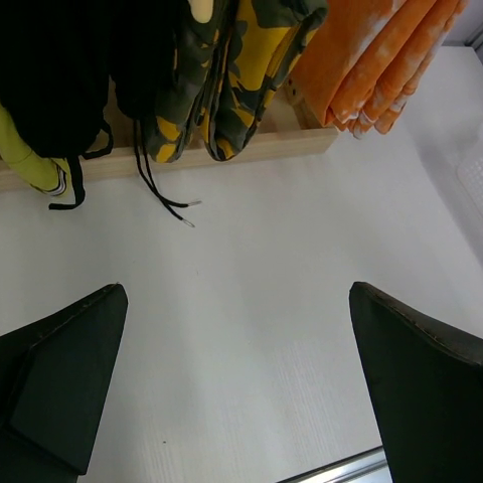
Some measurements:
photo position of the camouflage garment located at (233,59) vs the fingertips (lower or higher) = higher
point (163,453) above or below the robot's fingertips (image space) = below
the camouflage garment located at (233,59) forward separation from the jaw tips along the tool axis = 27.0 centimetres
